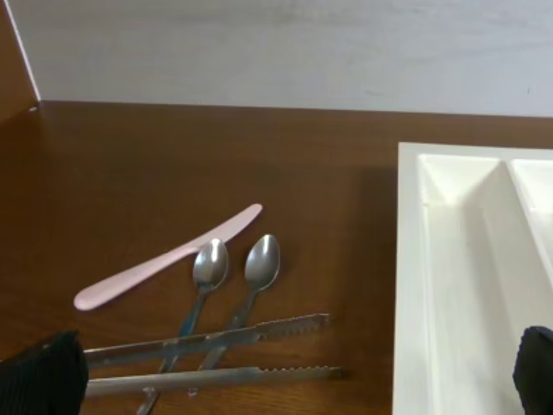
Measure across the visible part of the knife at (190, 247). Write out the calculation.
Physical size ≈ 16.5 cm
Edge pixels: (75, 305), (257, 214)
Size in pixels = √((257 − 75)² + (305 − 214)²) = 203 px
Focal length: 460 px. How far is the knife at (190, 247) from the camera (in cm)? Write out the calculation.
Distance = focal length × physical size ÷ size in pixels = 460 × 16.5 ÷ 203 = 37.4 cm
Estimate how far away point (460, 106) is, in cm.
58.5
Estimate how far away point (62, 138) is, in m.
0.586
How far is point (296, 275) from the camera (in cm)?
35.6
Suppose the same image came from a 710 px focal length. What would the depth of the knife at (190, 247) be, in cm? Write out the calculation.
Distance = focal length × physical size ÷ size in pixels = 710 × 16.5 ÷ 203 = 57.7 cm
